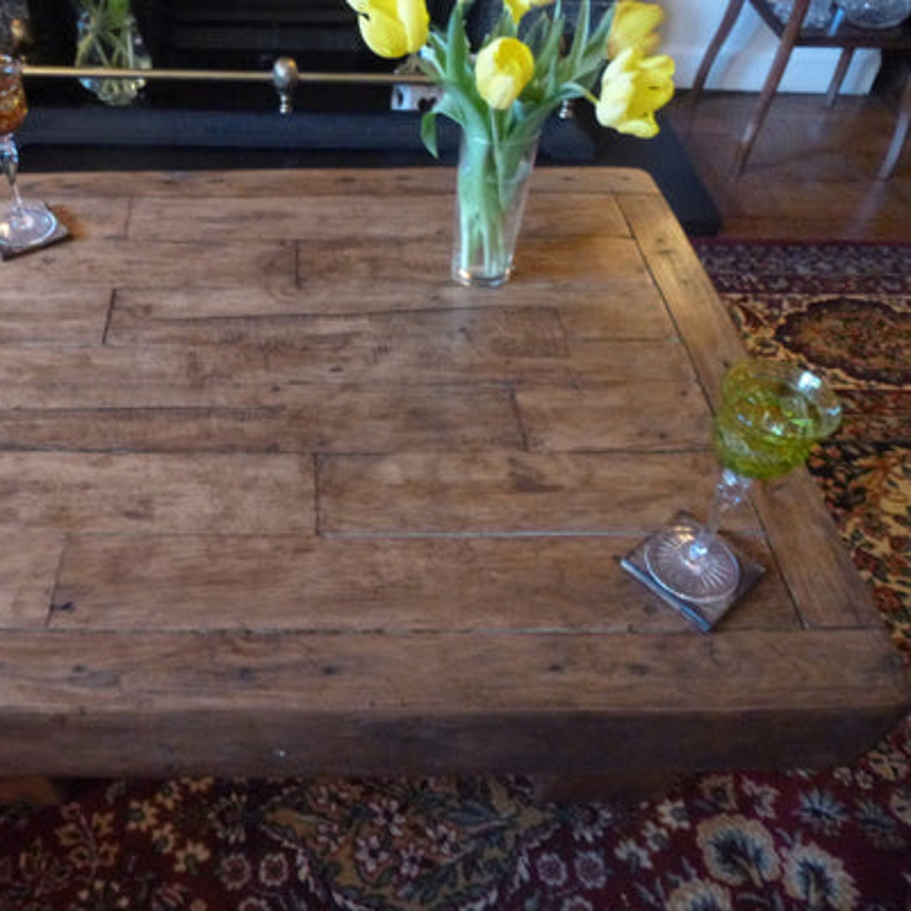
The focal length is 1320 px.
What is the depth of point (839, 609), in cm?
112.8
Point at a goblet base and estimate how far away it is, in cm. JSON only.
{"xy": [691, 570], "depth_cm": 114.3}
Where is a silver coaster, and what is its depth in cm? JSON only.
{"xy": [686, 606], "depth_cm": 112.2}
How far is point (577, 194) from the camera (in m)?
1.591
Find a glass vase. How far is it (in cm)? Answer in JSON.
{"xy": [490, 206], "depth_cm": 137.0}
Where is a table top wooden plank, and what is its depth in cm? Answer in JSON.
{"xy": [365, 584], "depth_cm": 114.2}
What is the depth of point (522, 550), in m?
1.169
